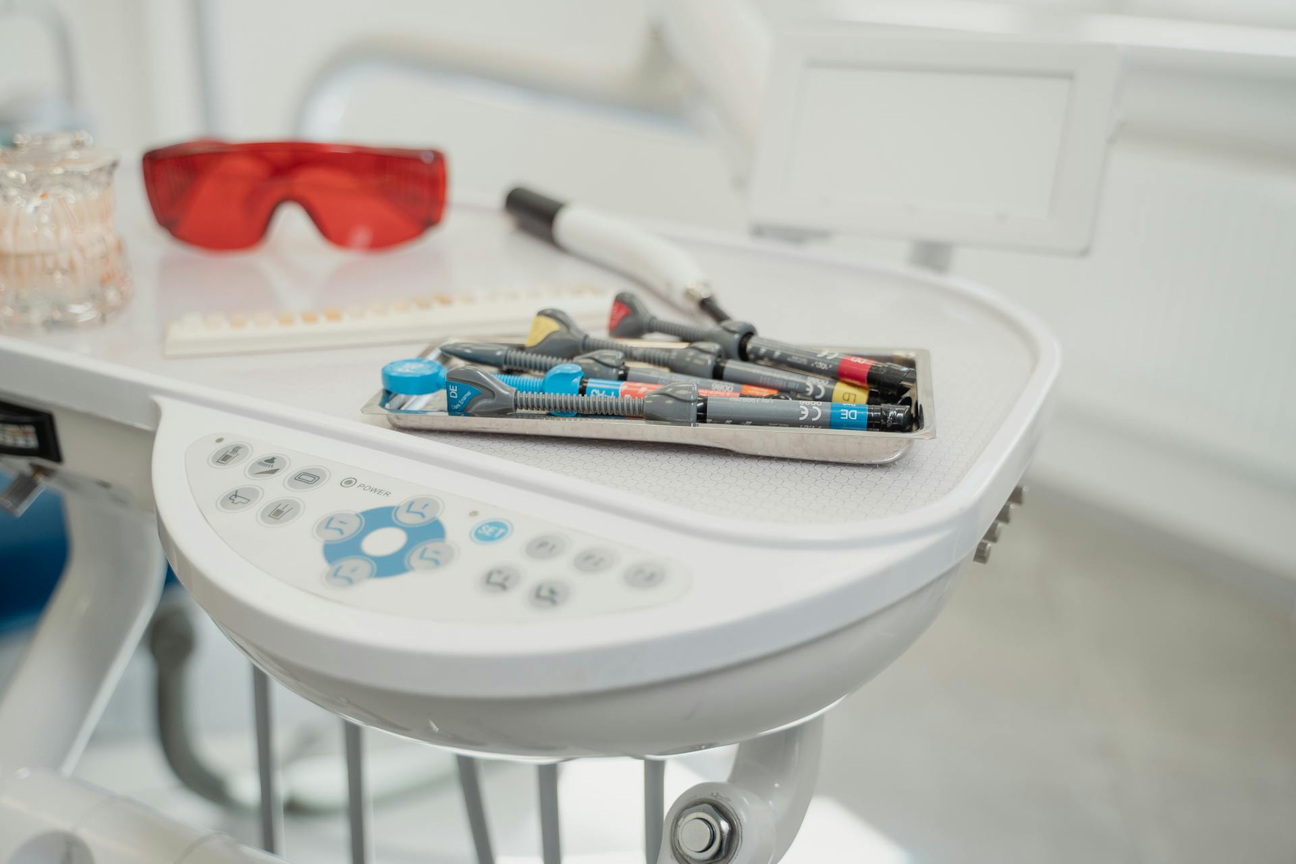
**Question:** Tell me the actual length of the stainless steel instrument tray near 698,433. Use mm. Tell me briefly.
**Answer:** Approximately 193 mm.

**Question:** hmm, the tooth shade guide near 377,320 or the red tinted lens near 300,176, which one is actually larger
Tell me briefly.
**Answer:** Looks like the tooth shade guide.

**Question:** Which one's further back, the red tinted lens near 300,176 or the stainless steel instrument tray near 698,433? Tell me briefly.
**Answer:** My answer is the red tinted lens.

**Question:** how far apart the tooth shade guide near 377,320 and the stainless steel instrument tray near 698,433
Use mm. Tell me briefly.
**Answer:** Estimated: 174 mm.

